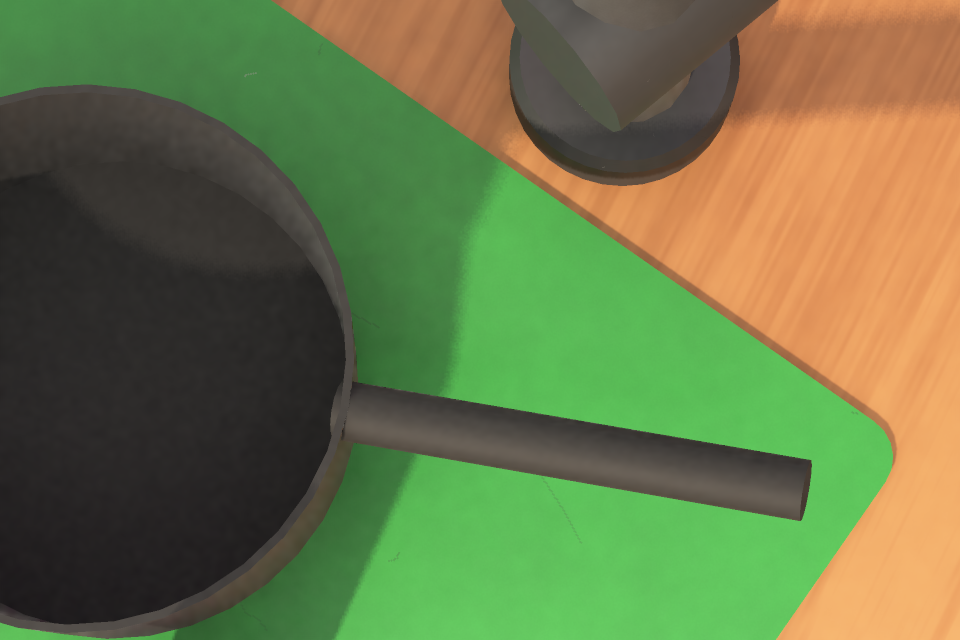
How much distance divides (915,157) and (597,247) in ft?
0.440

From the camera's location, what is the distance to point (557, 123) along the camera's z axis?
118.2 cm

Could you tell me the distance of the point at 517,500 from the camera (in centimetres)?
119.2

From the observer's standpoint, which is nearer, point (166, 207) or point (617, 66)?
point (617, 66)

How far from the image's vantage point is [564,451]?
1.065 m

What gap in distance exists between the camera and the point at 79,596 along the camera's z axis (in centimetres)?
118.3

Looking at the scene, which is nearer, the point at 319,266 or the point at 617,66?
the point at 617,66

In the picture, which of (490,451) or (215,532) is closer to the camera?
(490,451)

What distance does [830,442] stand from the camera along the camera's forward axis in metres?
1.195

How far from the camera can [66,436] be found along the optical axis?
119.2 cm

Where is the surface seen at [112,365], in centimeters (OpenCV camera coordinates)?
(-14.6, 1.8, 119.6)

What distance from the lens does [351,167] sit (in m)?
1.212

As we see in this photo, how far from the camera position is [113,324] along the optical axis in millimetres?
1199

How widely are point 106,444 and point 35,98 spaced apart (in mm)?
159

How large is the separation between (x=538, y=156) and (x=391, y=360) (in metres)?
0.102

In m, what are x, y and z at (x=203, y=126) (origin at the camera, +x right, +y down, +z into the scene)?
(-0.102, -0.071, 1.106)

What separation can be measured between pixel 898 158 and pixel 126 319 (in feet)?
1.041

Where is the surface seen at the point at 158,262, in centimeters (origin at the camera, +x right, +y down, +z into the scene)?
(-12.9, -2.3, 120.3)

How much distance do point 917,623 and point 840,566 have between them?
0.038 metres

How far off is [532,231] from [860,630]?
0.674ft

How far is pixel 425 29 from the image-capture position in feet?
4.015
